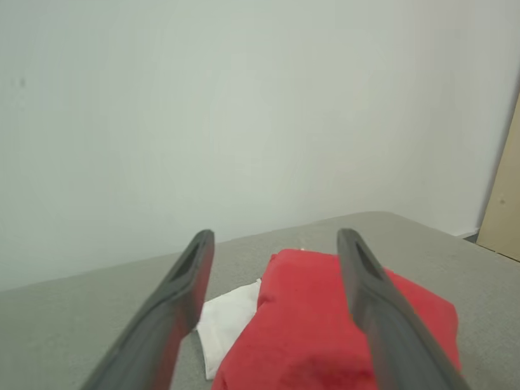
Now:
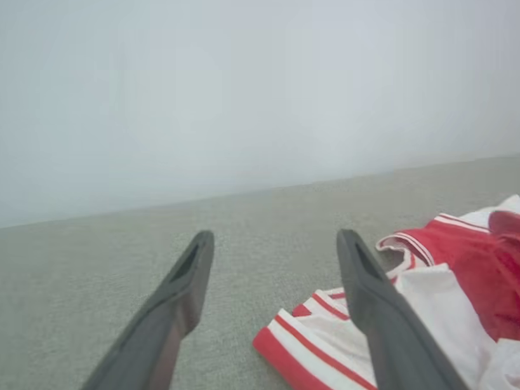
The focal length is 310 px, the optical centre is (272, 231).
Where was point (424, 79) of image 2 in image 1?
[265, 159]
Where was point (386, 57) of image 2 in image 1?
[228, 145]
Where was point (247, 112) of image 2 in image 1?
[108, 192]
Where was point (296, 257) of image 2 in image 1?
[117, 309]
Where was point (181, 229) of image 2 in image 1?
[21, 297]
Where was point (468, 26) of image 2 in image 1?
[292, 120]
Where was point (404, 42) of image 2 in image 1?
[241, 134]
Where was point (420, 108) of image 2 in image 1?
[266, 181]
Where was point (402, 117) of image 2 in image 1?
[253, 189]
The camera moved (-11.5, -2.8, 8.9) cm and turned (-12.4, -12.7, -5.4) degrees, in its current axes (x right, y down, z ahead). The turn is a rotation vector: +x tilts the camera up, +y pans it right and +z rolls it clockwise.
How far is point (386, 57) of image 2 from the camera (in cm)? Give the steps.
In image 1: (228, 145)
Lens distortion: small
Corrected for the turn = (228, 145) rotated by (12.4, 12.7, 5.4) degrees = (309, 66)
Shift in x = 309 − 386 = -77 px
Pixels from centre = 309 − 272 = 37 px
Depth = (focal length × move right − pixels from centre × move ahead) ÷ shift = (310 × (-11.5) − 37 × 8.9) ÷ (-77) = (-3565 − 329.3) ÷ (-77) = -3894.3 ÷ (-77) = 50.6 cm
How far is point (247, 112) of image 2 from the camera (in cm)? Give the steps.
In image 1: (108, 192)
Lens distortion: small
Corrected for the turn = (108, 192) rotated by (12.4, 12.7, 5.4) degrees = (189, 115)
Shift in x = 189 − 247 = -58 px
Pixels from centre = 189 − 272 = -83 px
Depth = (focal length × move right − pixels from centre × move ahead) ÷ shift = (310 × (-11.5) − (-83) × 8.9) ÷ (-58) = (-3565 − (-738.7)) ÷ (-58) = -2826.3 ÷ (-58) = 48.7 cm
